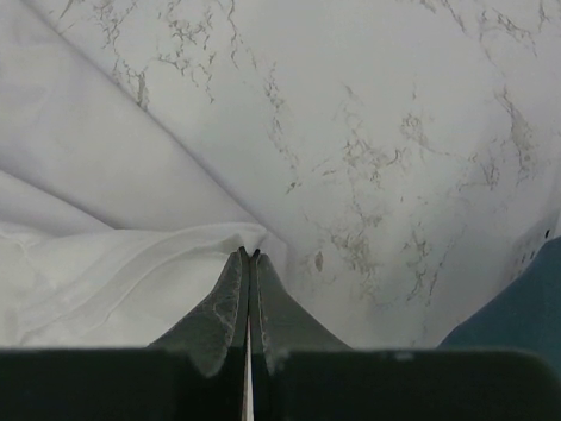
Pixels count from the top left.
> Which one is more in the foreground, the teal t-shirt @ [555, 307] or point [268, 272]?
point [268, 272]
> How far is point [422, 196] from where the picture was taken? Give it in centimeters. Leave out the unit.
34.0
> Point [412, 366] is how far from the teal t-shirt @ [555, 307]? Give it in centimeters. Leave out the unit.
21.0
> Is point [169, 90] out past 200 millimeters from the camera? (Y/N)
Y
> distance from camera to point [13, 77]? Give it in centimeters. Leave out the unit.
32.2
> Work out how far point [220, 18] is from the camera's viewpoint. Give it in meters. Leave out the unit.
0.349
